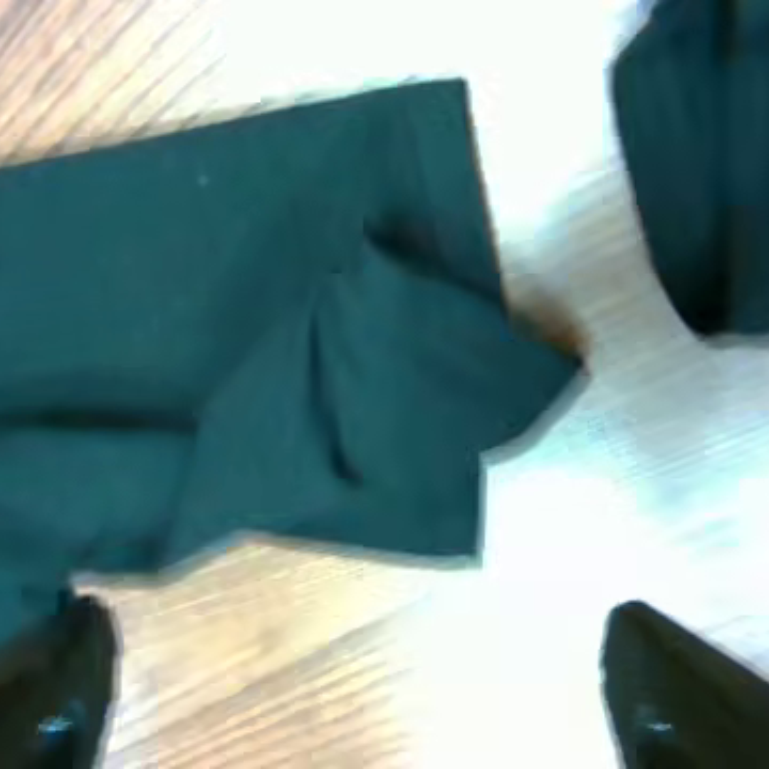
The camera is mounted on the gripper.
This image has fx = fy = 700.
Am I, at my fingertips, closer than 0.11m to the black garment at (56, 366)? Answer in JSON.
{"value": false}
